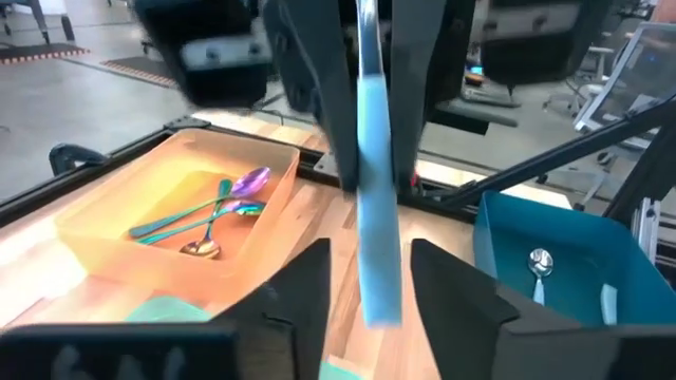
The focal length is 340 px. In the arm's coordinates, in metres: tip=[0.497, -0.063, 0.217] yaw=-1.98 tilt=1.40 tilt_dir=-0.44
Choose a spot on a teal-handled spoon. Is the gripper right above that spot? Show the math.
Teal-handled spoon: pixel (375, 212)
Where the gripper would land: (372, 253)
Offset right in the image ≈ -0.003 m
Offset up in the image ≈ 0.001 m
Image right, in the arm's axes = (cos(yaw), sin(yaw)) = (cos(-1.98), sin(-1.98)) = (-0.398, -0.917)
Image up, in the arm's axes = (-sin(yaw), cos(yaw)) = (0.917, -0.398)
Move = offset right * image right + offset up * image up = -0.003 * (-0.398, -0.917) + 0.001 * (0.917, -0.398) = (0.002, 0.002) m
Target = tip + move = (0.497, -0.063) + (0.002, 0.002) = (0.499, -0.061) m
Length of the move = sqrt(0.002^2 + 0.002^2) = 0.003 m
Lined up (within 0.02 m)? 0.003 < 0.02, so yes
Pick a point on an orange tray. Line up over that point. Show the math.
Orange tray: pixel (117, 215)
Where the gripper would land: (372, 253)
Offset right in the image ≈ -0.247 m
Offset up in the image ≈ 0.249 m
Image right, in the arm's axes = (cos(yaw), sin(yaw)) = (cos(-1.98), sin(-1.98)) = (-0.398, -0.917)
Image up, in the arm's axes = (-sin(yaw), cos(yaw)) = (0.917, -0.398)
Move = offset right * image right + offset up * image up = -0.247 * (-0.398, -0.917) + 0.249 * (0.917, -0.398) = (0.327, 0.127) m
Target = tip + move = (0.497, -0.063) + (0.327, 0.127) = (0.824, 0.064) m
Length of the move = sqrt(0.327^2 + 0.127^2) = 0.351 m
Lined up already (within 0.02 m)? 0.351 >= 0.02, so no
